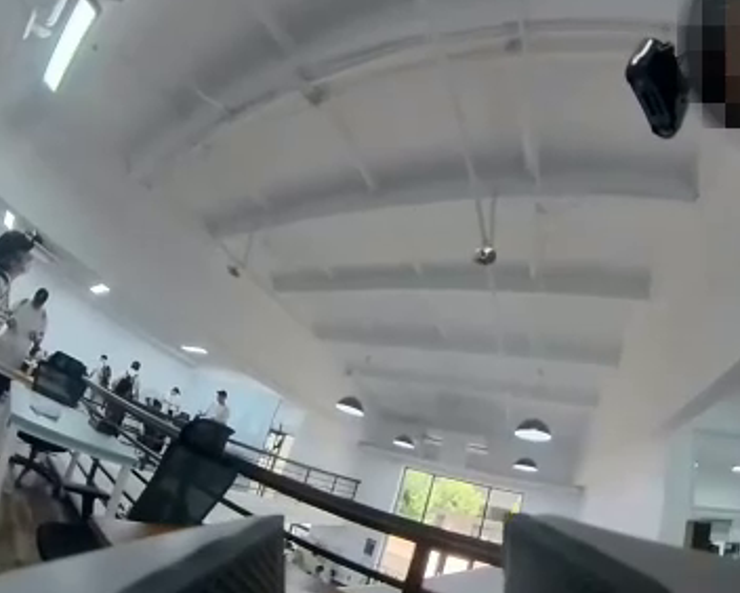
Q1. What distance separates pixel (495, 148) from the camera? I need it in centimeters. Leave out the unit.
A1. 245

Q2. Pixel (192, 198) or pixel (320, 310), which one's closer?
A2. pixel (192, 198)

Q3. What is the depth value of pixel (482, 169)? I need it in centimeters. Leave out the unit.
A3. 264

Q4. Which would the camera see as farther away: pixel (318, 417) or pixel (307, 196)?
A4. pixel (318, 417)

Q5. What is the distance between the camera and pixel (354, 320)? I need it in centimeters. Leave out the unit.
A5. 549

